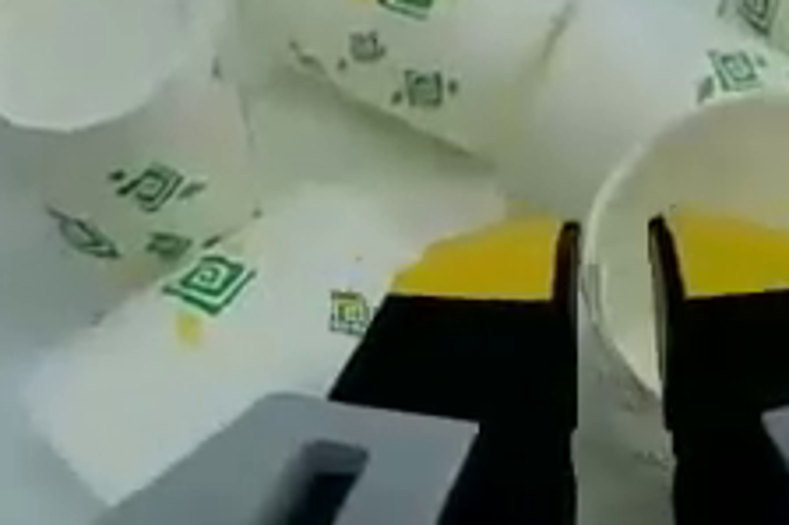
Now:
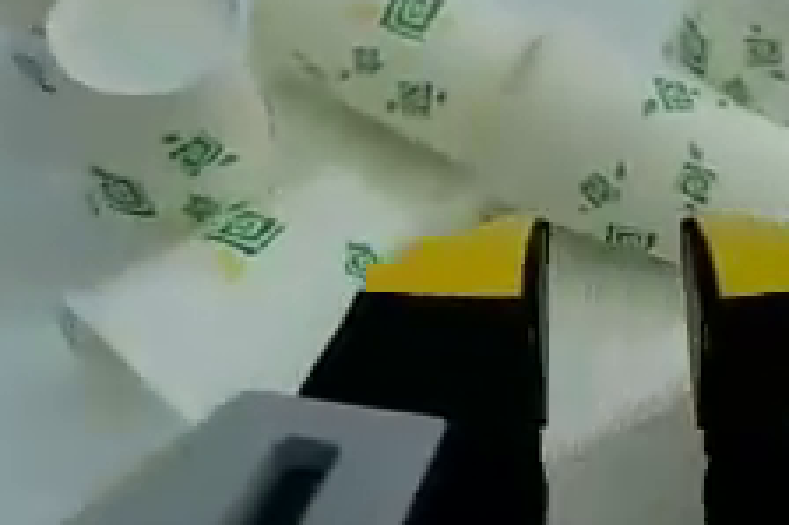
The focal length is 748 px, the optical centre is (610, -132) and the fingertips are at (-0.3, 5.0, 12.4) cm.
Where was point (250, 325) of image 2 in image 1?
[207, 398]
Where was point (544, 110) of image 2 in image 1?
[575, 91]
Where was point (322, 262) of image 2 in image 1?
[298, 315]
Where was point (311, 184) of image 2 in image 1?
[292, 211]
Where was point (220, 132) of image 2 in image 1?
[178, 160]
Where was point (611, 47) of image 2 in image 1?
[654, 8]
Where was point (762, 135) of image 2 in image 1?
out of view
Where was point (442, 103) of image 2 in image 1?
[453, 93]
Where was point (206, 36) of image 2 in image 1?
[158, 46]
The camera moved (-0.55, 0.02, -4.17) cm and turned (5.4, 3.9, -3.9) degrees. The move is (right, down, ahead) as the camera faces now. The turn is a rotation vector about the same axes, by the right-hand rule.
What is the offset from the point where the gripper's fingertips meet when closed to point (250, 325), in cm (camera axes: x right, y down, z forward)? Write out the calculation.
Same point in image 1: (207, 398)
Lens distortion: too large to triangulate
Depth ≈ 11.6 cm
Right of the camera ≈ -7.2 cm
Down from the camera ≈ 9.1 cm
Offset = (right, down, depth) - fingertips = (-7.2, 9.1, 11.6) - (-0.3, 5.0, 12.4) = (-6.9, 4.1, -0.8) cm
If I closed now, would that point be between the fingertips? no
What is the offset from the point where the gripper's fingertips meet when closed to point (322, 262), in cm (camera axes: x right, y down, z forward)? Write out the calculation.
Same point in image 1: (298, 315)
Lens distortion: too large to triangulate
Depth ≈ 14.0 cm
Right of the camera ≈ -6.4 cm
Down from the camera ≈ 8.7 cm
Offset = (right, down, depth) - fingertips = (-6.4, 8.7, 14.0) - (-0.3, 5.0, 12.4) = (-6.1, 3.7, 1.6) cm
If I closed now, would that point be between the fingertips? no
